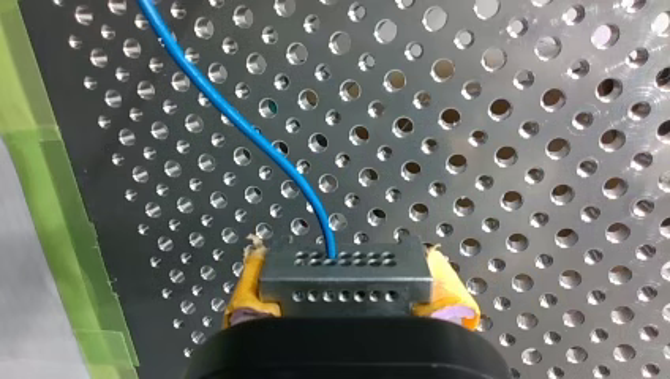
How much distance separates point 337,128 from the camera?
0.22 metres

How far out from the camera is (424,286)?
4.13 inches

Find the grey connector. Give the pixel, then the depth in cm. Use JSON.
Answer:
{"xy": [345, 277], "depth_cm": 10.6}

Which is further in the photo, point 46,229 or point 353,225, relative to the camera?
point 46,229

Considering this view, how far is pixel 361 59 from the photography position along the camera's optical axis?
8.00 inches

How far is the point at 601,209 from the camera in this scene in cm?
20.0

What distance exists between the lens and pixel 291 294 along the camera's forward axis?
10.8 centimetres

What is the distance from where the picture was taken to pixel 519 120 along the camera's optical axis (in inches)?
7.70

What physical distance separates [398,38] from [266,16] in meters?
0.06

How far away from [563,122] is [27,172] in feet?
0.91

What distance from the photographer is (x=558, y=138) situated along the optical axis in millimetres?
198

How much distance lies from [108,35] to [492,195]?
0.20m

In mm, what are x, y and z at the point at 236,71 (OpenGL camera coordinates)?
(-46, 60, -219)

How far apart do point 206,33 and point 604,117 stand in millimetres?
173

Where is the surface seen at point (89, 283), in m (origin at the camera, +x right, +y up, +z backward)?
(-0.149, -0.048, -0.287)

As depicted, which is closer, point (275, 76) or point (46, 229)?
point (275, 76)

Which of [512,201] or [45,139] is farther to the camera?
[45,139]

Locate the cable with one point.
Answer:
[245, 123]

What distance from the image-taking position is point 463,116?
0.20 metres
